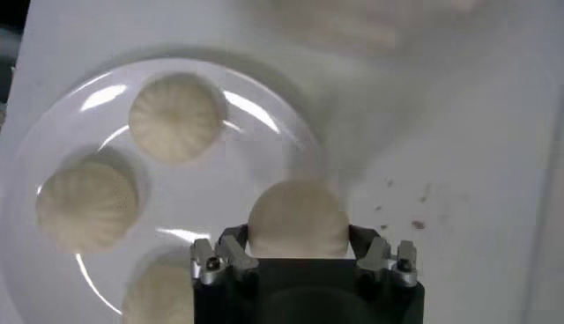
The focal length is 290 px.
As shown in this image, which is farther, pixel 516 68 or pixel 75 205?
pixel 516 68

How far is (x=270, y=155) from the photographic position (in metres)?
0.32

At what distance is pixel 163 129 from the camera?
0.989 ft

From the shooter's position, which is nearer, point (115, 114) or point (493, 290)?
point (115, 114)

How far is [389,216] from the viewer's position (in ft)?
1.17

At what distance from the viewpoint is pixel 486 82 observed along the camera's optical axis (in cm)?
36.9

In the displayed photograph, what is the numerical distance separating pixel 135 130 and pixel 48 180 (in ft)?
0.29

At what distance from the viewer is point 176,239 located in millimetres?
324

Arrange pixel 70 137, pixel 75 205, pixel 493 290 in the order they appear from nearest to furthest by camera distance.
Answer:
pixel 75 205, pixel 70 137, pixel 493 290

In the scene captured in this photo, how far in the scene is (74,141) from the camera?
297mm

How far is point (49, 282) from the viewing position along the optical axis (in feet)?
0.97

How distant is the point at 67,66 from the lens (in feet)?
1.01

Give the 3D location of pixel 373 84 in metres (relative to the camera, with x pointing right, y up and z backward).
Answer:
(0.107, 0.096, -0.351)

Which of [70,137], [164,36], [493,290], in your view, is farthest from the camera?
[493,290]

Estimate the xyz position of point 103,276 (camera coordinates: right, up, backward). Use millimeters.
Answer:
(-199, -123, -313)

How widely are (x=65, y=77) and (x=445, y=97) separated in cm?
44.3

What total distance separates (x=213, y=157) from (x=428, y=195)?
0.883 ft

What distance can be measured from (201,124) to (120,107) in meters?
0.08

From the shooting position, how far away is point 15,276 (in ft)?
0.94

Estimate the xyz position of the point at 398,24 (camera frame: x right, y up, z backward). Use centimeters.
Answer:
(14.0, 17.1, -35.3)

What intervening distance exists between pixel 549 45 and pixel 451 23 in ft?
0.46

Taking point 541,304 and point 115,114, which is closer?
point 115,114

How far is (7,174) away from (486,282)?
1.893 feet
